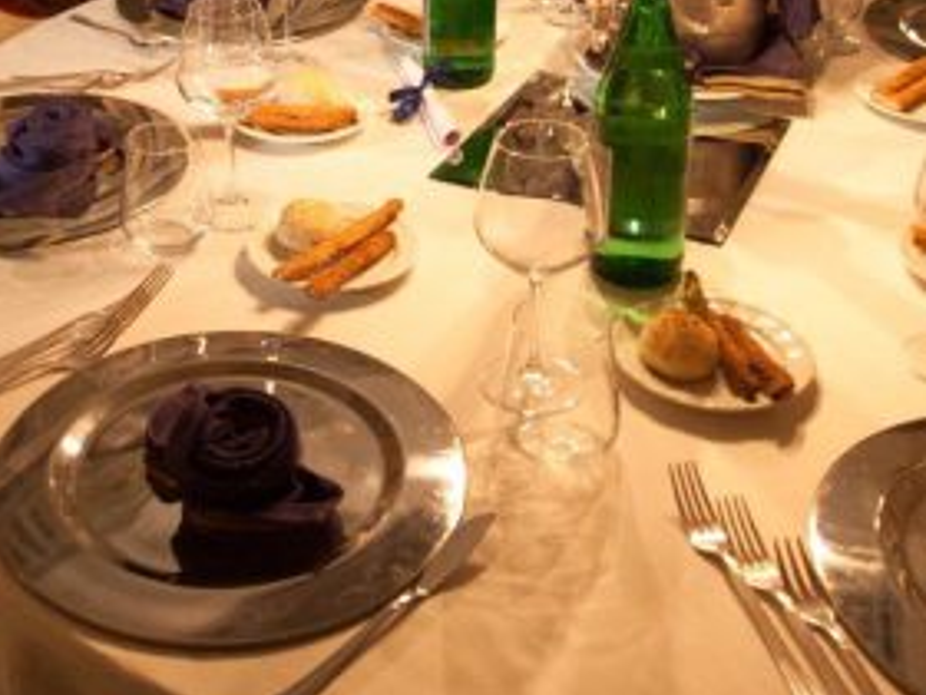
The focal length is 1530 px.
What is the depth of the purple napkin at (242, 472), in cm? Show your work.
Opposite edges: (147, 486), (339, 486)
Real size ≈ 11.8 cm
Size in pixels = 339 - 147 = 192 px
Depth = focal length × real size / size in pixels = 1530 × 11.8 / 192 = 94.0 cm
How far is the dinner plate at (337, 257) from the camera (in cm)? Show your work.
Opposite edges: (243, 256), (412, 247)
Real size ≈ 14.1 cm
Size in pixels = √((412 - 243)² + (256 - 247)²) = 169 px
Depth = focal length × real size / size in pixels = 1530 × 14.1 / 169 = 127.7 cm
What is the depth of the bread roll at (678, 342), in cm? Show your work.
Opposite edges: (678, 306), (678, 387)
Real size ≈ 5.8 cm
Size in pixels = 387 - 306 = 81 px
Depth = focal length × real size / size in pixels = 1530 × 5.8 / 81 = 109.6 cm
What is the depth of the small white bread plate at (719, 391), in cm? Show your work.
Opposite edges: (615, 357), (813, 357)
Real size ≈ 14.5 cm
Size in pixels = 813 - 615 = 198 px
Depth = focal length × real size / size in pixels = 1530 × 14.5 / 198 = 112.0 cm
